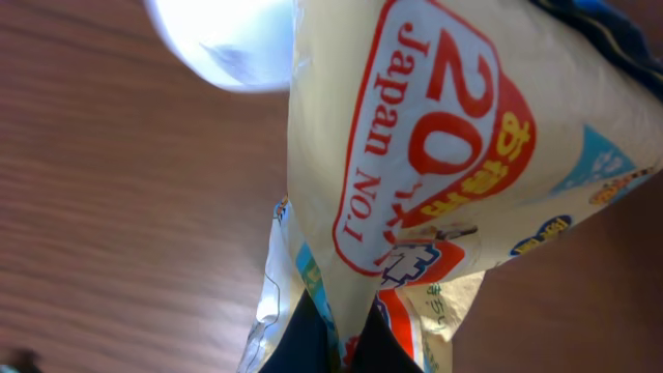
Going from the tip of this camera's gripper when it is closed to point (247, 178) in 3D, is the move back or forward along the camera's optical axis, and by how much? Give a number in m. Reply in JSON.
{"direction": "forward", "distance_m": 0.077}

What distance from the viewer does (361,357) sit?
0.060 meters

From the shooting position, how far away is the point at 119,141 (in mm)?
172

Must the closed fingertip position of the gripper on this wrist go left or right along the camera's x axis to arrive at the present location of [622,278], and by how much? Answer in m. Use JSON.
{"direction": "right", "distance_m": 0.150}

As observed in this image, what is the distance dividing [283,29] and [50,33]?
0.118 m

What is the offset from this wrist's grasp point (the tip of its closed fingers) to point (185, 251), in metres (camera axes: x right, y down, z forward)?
(-0.075, 0.000, 0.083)

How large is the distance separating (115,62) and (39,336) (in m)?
0.158

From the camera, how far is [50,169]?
176 millimetres

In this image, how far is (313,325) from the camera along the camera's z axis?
0.069 metres

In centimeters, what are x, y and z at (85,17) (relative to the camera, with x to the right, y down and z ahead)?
(-12.1, -8.3, 16.5)

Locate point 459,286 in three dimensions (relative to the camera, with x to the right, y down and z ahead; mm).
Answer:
(66, 51, 170)

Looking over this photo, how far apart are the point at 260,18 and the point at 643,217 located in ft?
0.697

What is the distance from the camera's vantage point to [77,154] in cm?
17.4

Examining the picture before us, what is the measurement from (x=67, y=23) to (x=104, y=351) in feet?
0.576

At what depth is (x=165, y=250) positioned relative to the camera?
0.585 ft

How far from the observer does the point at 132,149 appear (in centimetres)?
17.3

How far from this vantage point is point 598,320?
6.81 inches

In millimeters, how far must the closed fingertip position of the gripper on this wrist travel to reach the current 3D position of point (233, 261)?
97

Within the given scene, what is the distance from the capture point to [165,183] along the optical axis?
174 millimetres

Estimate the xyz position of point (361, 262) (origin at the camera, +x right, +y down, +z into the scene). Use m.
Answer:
(0.006, 0.014, 0.061)

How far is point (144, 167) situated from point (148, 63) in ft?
0.171

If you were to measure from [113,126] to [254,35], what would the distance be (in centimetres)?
8.7
